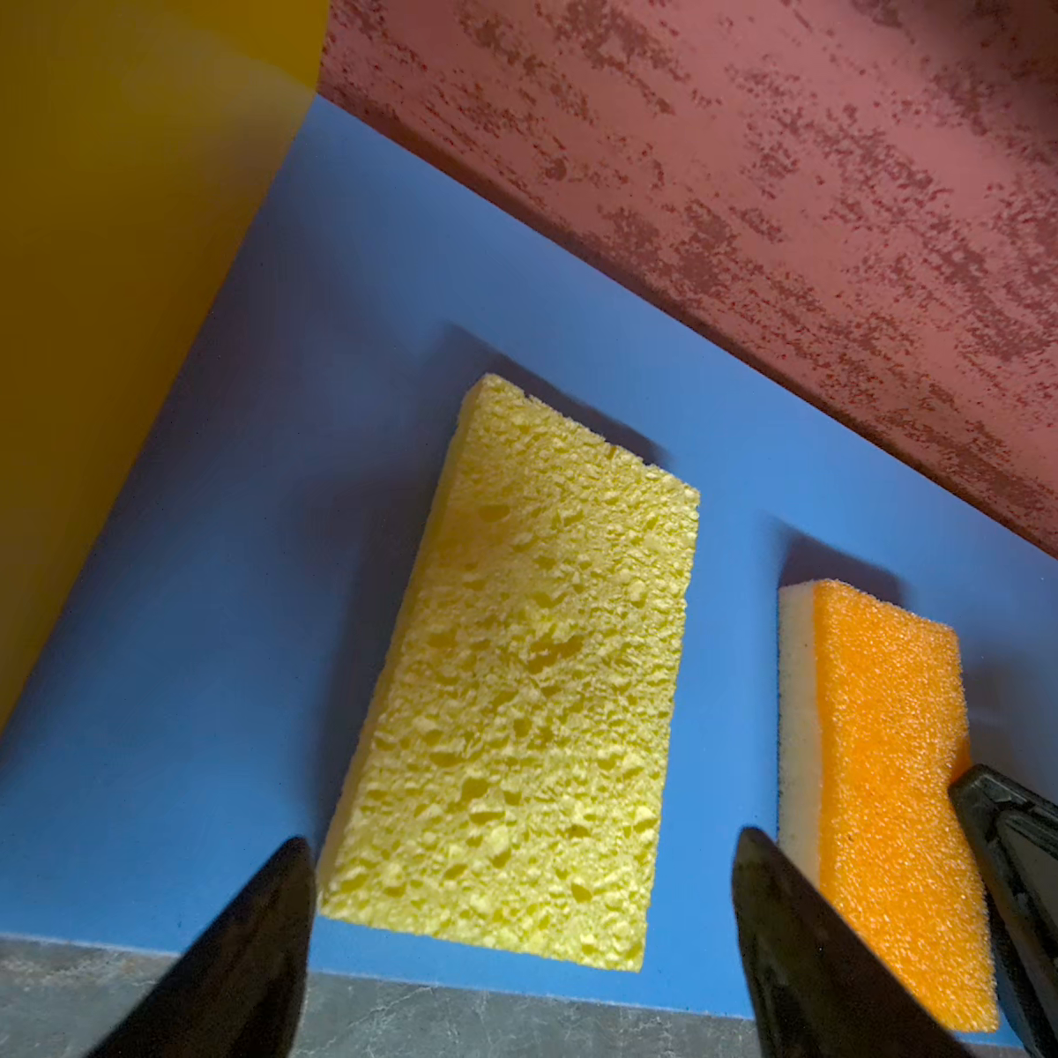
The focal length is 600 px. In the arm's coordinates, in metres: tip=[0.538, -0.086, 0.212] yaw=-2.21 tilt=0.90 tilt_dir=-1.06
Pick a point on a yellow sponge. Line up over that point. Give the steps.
Yellow sponge: at (492, 839)
Spot straight below the gripper: (447, 832)
Error right in the picture ≈ 0.010 m
Error up in the picture ≈ -0.002 m
Picture right, in the arm's axes = (cos(yaw), sin(yaw)) = (cos(-2.21), sin(-2.21)) = (-0.597, -0.803)
Picture up, in the arm's axes = (-sin(yaw), cos(yaw)) = (0.803, -0.597)
Move = error right × picture right + error up × picture up = 0.010 × (-0.597, -0.803) + (-0.002) × (0.803, -0.597) = (-0.008, -0.007) m
Target = tip + move = (0.538, -0.086) + (-0.008, -0.007) = (0.530, -0.093) m
Length of the move = √((-0.008)² + (-0.007)²) = 0.011 m
Lined up already (within 0.02 m)? 0.011 < 0.02, so yes
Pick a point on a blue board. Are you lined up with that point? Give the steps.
Blue board: at (175, 747)
Spot straight below the gripper: (447, 832)
Error right in the picture ≈ -0.053 m
Error up in the picture ≈ 0.016 m
Picture right, in the arm's axes = (cos(yaw), sin(yaw)) = (cos(-2.21), sin(-2.21)) = (-0.597, -0.803)
Picture up, in the arm's axes = (-sin(yaw), cos(yaw)) = (0.803, -0.597)
Move = error right × picture right + error up × picture up = -0.053 × (-0.597, -0.803) + 0.016 × (0.803, -0.597) = (0.044, 0.033) m
Target = tip + move = (0.538, -0.086) + (0.044, 0.033) = (0.582, -0.053) m
Length of the move = √(0.044² + 0.033²) = 0.055 m
Lined up (within 0.02 m)? 0.055 ≥ 0.02, so no
